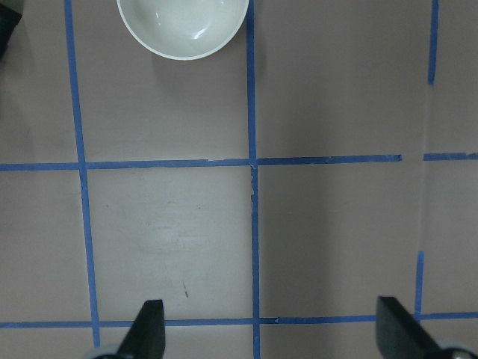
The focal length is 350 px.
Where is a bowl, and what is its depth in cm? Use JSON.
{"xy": [176, 29], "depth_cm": 46.0}
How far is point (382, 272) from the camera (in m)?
0.508
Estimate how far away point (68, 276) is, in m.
0.509
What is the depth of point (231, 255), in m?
0.504
